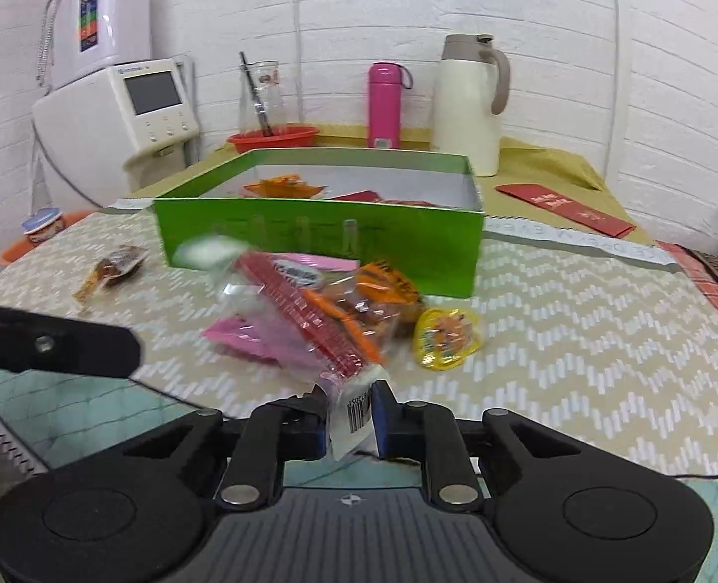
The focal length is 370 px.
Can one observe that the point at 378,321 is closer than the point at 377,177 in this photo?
Yes

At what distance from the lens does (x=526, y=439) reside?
80mm

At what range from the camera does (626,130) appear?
562 millimetres

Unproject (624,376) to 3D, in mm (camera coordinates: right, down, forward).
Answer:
(172, 54, 192)

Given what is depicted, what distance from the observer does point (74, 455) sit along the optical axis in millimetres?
144

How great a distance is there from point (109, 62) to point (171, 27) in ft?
0.738

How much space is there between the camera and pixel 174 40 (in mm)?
701

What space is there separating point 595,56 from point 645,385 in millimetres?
682

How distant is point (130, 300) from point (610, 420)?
36.1cm

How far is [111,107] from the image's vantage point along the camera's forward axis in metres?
0.581

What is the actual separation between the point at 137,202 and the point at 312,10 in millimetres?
527

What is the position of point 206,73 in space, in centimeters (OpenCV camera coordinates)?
(-36.7, -53.3, 73.9)

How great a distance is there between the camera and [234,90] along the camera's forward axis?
75.1 centimetres

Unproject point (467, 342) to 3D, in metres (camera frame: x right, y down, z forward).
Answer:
(0.066, 0.031, 0.216)

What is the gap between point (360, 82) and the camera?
684mm

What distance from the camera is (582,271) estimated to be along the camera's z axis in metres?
0.309

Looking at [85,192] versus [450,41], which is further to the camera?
[85,192]

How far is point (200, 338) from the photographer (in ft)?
0.773

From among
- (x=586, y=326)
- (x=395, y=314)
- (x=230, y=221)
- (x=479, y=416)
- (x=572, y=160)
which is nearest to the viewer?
(x=479, y=416)

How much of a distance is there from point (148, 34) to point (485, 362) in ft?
3.160

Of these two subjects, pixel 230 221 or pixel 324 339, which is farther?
pixel 230 221

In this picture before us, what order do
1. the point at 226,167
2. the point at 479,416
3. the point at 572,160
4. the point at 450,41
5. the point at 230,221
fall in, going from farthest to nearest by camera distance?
1. the point at 572,160
2. the point at 450,41
3. the point at 226,167
4. the point at 230,221
5. the point at 479,416

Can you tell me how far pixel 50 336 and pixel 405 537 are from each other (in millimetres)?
113
